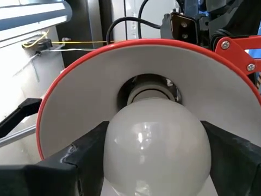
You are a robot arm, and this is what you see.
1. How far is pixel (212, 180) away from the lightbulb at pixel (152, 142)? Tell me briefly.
About 3.8 cm.
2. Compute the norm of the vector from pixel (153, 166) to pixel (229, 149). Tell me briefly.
Around 3.3 cm.
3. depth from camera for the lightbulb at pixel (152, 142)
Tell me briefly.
8.2 cm from the camera.
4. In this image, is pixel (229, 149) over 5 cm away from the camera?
Yes.
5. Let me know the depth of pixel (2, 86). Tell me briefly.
It's roughly 217.8 cm from the lens.
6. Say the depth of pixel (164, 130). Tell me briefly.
Estimated at 8.4 cm.
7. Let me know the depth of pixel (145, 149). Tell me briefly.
8.1 cm.
